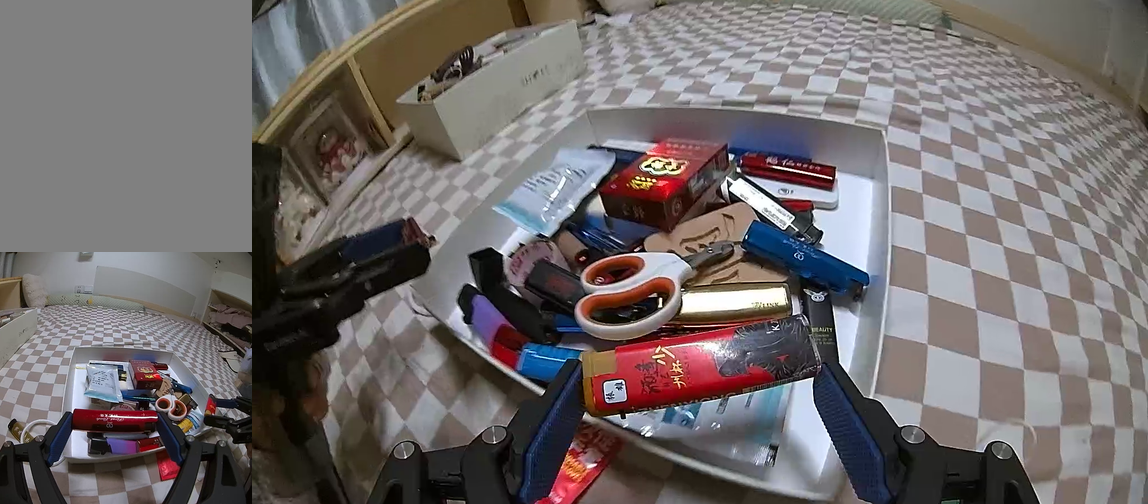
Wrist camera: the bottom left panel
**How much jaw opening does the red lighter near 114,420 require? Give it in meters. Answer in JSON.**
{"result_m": 0.019}

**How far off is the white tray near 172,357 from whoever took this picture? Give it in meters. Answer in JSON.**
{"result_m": 0.376}

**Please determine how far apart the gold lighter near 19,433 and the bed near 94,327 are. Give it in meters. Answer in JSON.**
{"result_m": 0.524}

